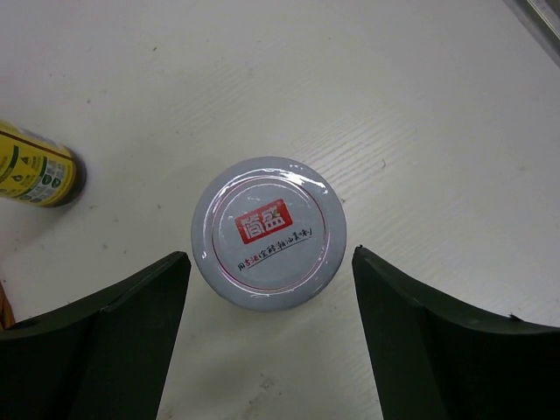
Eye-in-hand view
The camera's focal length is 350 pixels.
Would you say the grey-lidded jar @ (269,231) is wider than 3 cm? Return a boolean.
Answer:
true
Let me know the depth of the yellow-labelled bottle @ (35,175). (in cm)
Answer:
19 cm
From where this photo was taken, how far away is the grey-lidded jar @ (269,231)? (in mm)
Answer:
135 mm
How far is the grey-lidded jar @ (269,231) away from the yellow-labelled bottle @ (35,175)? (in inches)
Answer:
6 in
